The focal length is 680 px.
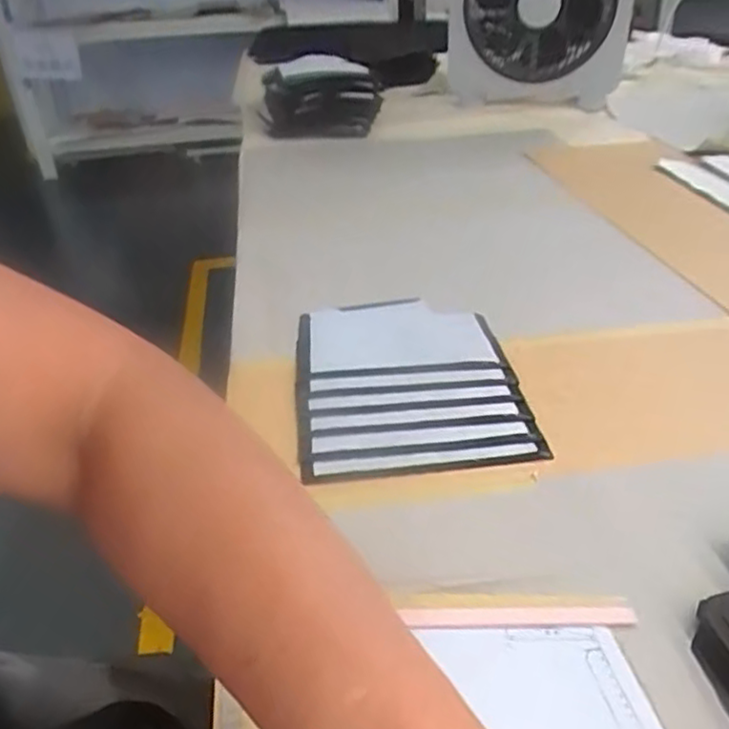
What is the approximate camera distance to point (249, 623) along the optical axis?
0.720 feet

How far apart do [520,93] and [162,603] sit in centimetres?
123.4

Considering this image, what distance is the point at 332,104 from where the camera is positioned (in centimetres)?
117.5

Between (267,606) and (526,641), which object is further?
(526,641)

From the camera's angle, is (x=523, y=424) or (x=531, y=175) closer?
(x=523, y=424)

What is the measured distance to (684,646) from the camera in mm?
341

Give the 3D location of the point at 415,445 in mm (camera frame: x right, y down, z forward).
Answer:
(36, 56, 472)

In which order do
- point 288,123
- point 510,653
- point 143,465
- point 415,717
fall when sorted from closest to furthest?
point 415,717 < point 143,465 < point 510,653 < point 288,123

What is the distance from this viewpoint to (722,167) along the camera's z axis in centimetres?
93.6

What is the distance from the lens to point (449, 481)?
17.61 inches

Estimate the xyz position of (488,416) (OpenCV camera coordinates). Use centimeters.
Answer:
(9.1, 3.8, 49.9)

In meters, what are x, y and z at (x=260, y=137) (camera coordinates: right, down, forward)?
(-0.177, -0.385, 1.152)

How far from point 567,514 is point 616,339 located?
24.7 centimetres

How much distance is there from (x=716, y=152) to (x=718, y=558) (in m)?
0.792

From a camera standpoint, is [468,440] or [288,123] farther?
[288,123]

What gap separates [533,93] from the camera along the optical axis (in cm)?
127.0

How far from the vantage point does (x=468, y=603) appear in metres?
0.364

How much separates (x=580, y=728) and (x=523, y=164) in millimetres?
829

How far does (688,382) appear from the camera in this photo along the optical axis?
58.0cm

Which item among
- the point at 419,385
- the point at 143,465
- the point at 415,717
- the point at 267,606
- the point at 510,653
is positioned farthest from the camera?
the point at 419,385

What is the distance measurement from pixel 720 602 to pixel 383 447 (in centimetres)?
22.0

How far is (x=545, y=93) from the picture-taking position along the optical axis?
128.0 centimetres

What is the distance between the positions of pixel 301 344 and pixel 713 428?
1.206 ft
